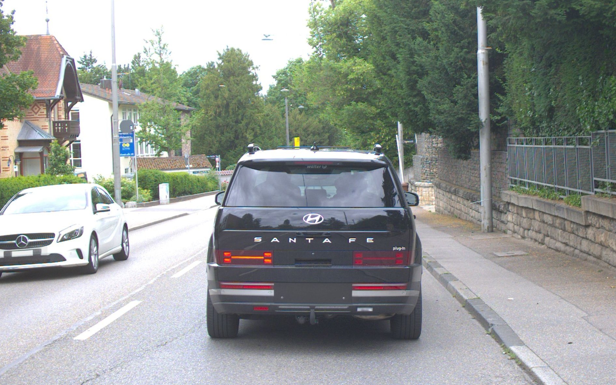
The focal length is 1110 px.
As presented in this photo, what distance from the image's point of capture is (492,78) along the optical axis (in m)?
23.1

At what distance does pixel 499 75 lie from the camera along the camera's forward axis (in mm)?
23664

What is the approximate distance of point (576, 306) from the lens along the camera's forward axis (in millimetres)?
11465

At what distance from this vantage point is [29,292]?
15.1 m

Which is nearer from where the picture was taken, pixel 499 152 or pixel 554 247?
pixel 554 247

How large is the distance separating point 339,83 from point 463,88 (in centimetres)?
3434

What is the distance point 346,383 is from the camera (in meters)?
8.18

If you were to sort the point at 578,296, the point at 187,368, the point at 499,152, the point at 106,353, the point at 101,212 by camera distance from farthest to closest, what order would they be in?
the point at 499,152
the point at 101,212
the point at 578,296
the point at 106,353
the point at 187,368

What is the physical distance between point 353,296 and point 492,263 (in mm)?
8387

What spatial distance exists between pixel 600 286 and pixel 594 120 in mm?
3155

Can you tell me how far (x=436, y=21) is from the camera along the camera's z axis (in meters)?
29.2

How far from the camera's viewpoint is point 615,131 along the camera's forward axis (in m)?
14.3

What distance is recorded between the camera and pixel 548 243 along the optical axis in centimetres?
1916

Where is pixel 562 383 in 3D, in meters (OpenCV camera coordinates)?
(1.81, 1.35, 7.94)

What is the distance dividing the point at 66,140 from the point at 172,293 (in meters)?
61.1

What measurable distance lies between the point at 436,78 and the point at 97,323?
735 inches

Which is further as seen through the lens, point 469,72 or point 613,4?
point 469,72

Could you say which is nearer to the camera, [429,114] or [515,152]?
[515,152]

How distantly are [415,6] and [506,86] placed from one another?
6255 mm

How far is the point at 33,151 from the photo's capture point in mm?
69772

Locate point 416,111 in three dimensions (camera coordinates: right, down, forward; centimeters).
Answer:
(302, -225, 3109)

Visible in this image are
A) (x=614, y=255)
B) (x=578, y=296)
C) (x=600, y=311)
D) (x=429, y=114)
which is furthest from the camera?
(x=429, y=114)

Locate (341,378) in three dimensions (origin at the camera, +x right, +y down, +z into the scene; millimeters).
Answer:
(249, 1397, 8422)
